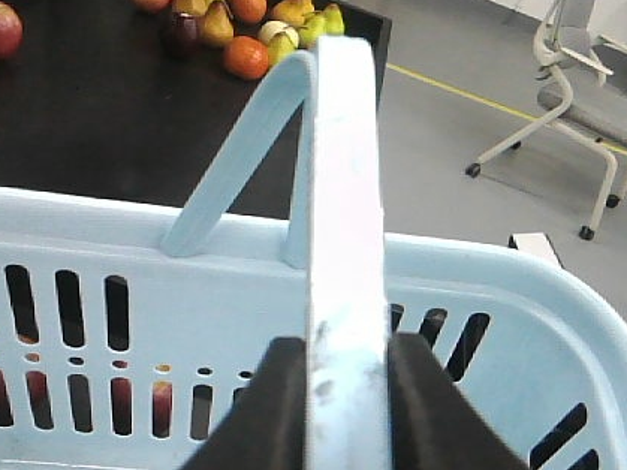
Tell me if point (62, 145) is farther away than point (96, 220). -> yep
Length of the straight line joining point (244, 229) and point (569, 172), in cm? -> 353.6
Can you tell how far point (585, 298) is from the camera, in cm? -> 24.2
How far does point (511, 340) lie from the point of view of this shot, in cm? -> 26.0
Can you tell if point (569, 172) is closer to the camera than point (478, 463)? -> nope
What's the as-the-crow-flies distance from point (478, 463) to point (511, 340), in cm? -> 18.8
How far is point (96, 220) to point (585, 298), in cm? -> 16.4
